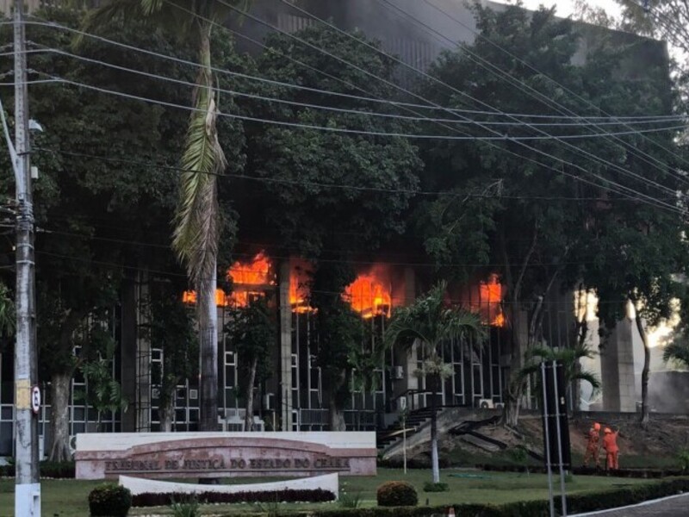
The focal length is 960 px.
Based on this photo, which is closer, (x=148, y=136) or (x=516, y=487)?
(x=516, y=487)

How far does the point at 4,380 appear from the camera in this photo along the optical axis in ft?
135

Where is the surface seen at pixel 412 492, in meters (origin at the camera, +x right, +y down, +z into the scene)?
(1.36, 4.64, 19.08)

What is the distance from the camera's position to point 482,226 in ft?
133

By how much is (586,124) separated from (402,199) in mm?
8171

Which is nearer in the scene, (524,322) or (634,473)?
(634,473)

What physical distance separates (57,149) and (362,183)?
13.0 m

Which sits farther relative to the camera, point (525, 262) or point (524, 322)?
point (524, 322)

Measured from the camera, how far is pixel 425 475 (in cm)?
3181

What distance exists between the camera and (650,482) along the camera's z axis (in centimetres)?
2411

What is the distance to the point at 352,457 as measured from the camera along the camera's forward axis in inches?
1011

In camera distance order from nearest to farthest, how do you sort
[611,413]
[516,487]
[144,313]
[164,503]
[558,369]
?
[558,369]
[164,503]
[516,487]
[144,313]
[611,413]

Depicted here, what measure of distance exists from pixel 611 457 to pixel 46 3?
91.2 ft

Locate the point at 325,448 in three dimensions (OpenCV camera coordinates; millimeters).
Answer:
(-489, 5014, 25375)

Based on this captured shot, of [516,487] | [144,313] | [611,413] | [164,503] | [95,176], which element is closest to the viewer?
[164,503]

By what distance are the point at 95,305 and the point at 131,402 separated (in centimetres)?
766

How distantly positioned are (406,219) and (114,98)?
659 inches

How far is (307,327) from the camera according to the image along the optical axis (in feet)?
160

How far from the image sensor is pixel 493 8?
53.3 meters

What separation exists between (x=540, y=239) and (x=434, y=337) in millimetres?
19372

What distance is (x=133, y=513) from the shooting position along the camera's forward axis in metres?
19.1

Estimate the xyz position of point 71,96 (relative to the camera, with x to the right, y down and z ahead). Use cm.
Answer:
(-887, -527, 3117)

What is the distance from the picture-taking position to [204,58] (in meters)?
26.5
